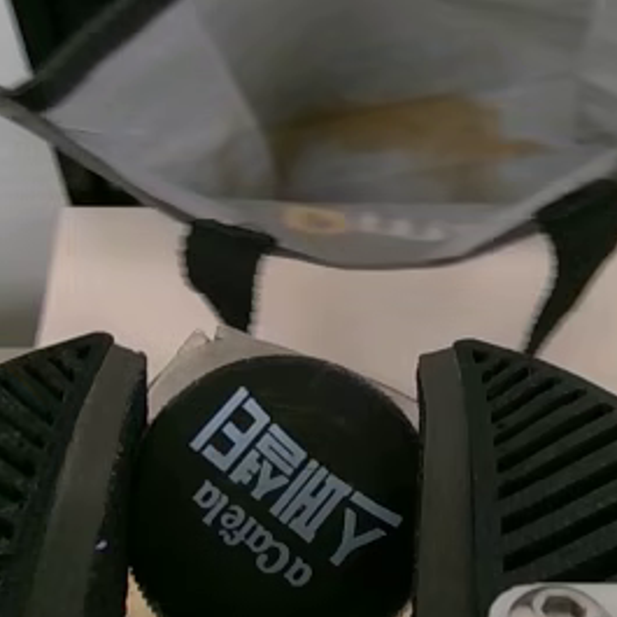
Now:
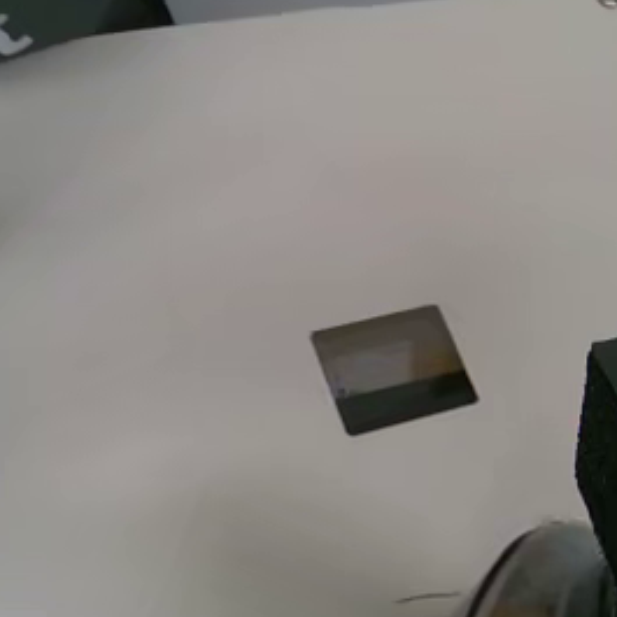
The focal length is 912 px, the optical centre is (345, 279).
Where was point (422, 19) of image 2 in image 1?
out of view
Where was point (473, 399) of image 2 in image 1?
out of view
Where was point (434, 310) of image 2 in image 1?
out of view
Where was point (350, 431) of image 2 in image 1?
out of view
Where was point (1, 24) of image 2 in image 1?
hidden
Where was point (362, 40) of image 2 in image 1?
out of view
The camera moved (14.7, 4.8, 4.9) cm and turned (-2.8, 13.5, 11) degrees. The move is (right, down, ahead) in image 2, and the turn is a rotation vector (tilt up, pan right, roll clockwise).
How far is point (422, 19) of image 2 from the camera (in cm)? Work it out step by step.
In image 1: out of view, so can't triangulate
Estimated depth ~ 52.3 cm
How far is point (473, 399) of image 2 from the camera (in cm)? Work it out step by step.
In image 1: out of view, so can't triangulate
Estimated depth ~ 39.2 cm
